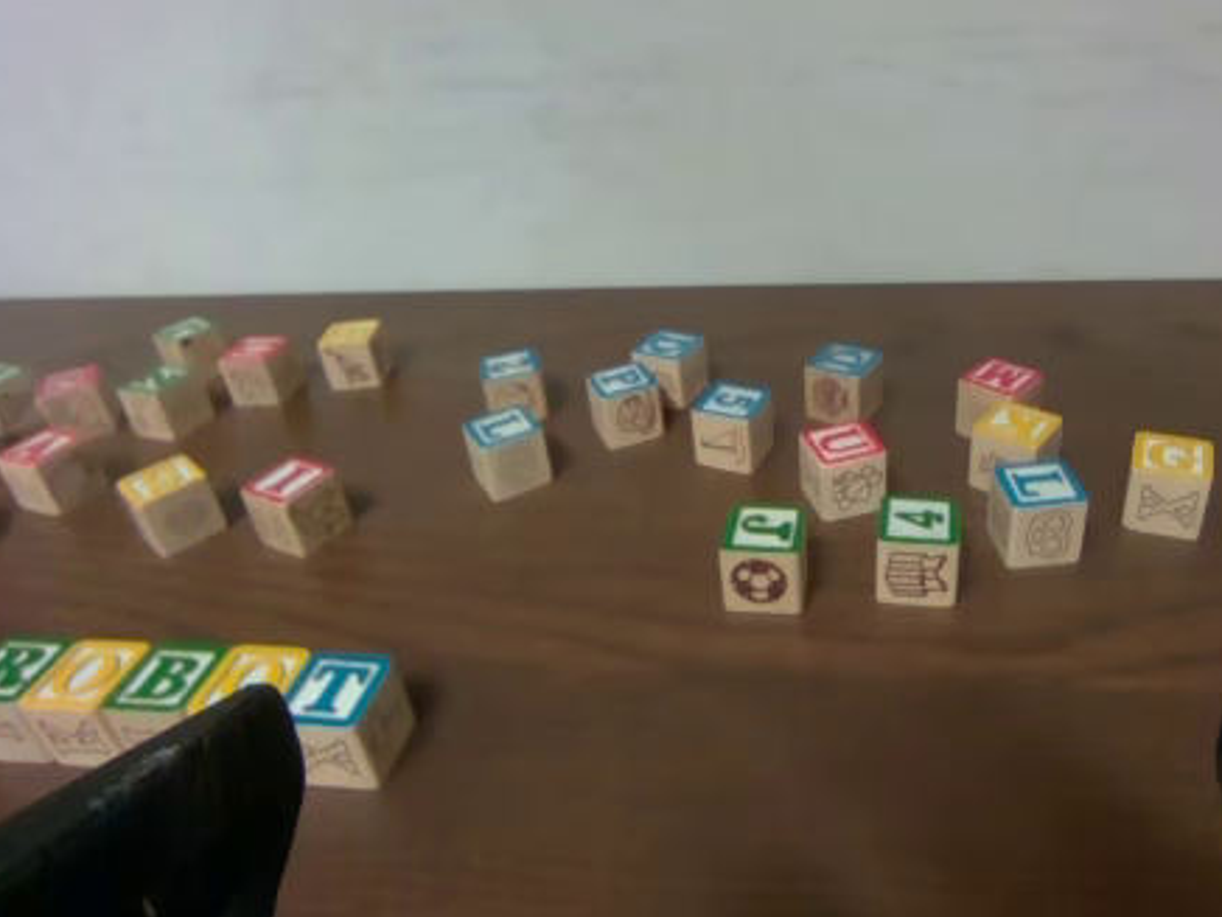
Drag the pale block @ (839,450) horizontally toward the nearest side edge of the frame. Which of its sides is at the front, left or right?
right
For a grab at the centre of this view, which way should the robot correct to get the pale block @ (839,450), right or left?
right
